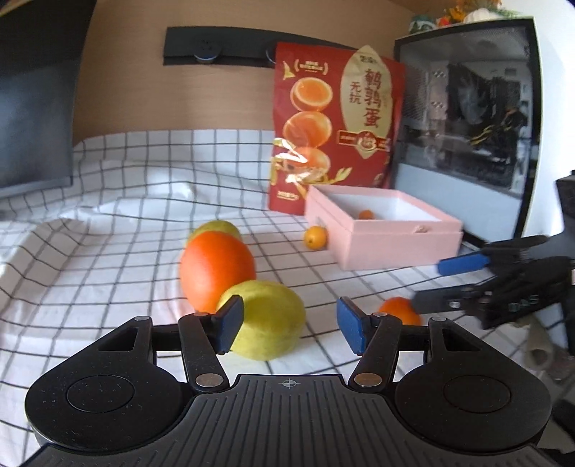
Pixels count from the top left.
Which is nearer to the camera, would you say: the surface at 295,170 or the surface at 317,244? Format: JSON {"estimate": "surface at 317,244"}
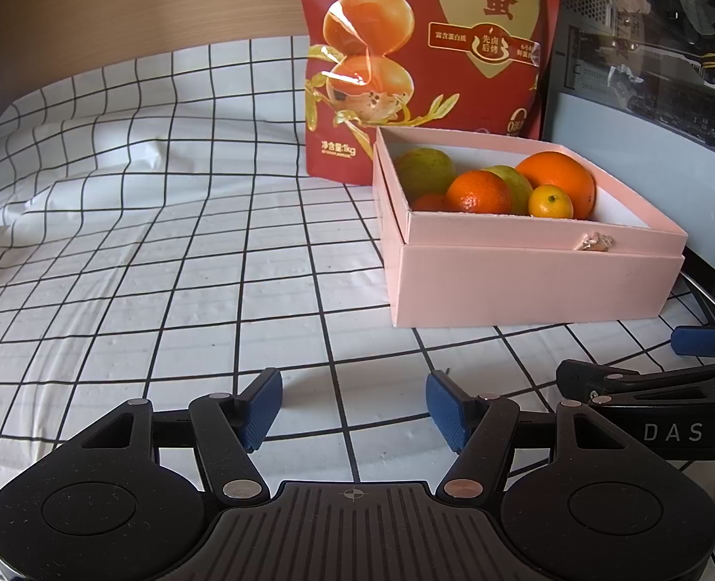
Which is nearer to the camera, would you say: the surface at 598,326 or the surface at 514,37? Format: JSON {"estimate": "surface at 598,326"}
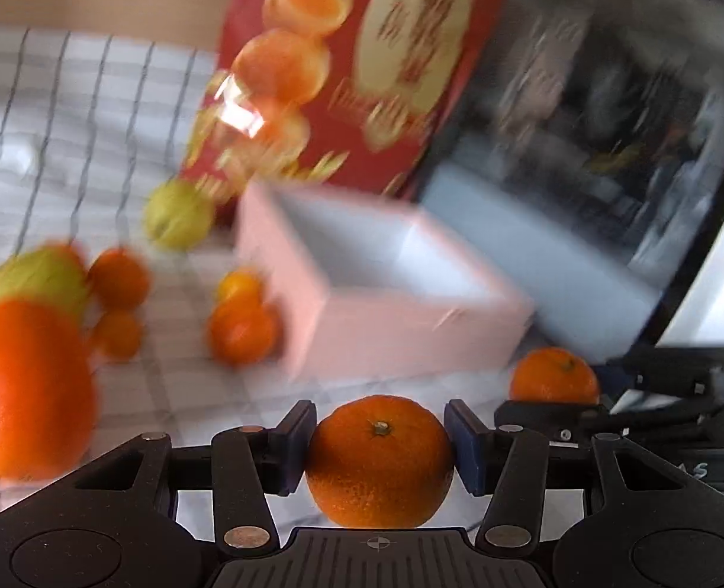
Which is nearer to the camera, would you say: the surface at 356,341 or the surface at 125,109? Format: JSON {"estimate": "surface at 356,341"}
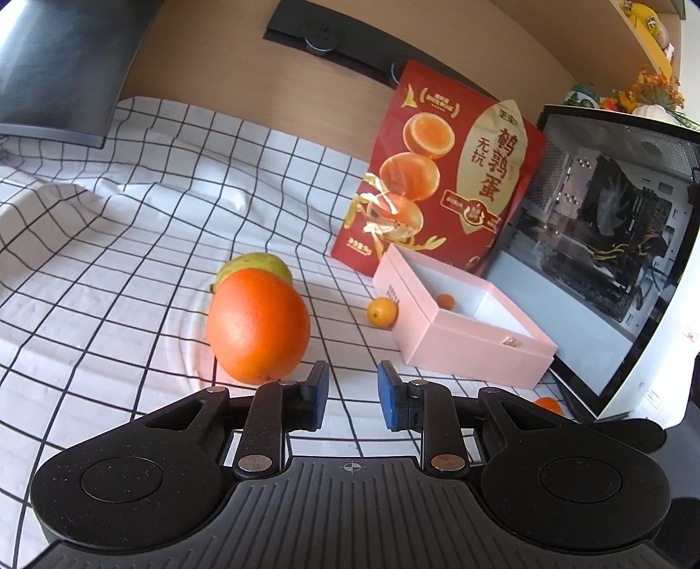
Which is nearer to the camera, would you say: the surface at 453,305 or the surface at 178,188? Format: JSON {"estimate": "surface at 178,188"}
